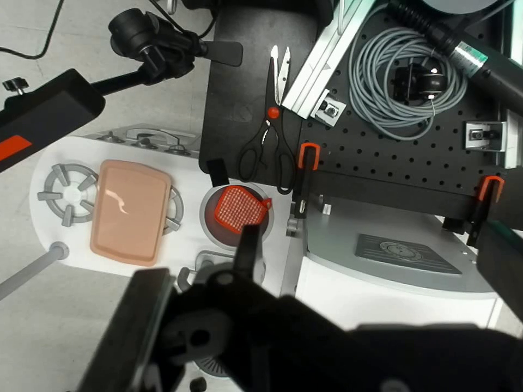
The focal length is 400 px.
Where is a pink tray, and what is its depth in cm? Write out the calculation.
Pixel: (129, 212)
Opposite edges: (122, 262), (137, 164)
Span in the image = sqrt((137 - 122)^2 + (262 - 164)^2) = 99 px
Real span ≈ 22.8 cm
Depth = focal length * real span / span in the image = 400 * 22.8 / 99 = 92.1 cm
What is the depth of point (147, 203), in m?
0.862
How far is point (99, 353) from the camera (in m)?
0.086
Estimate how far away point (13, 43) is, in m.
1.266
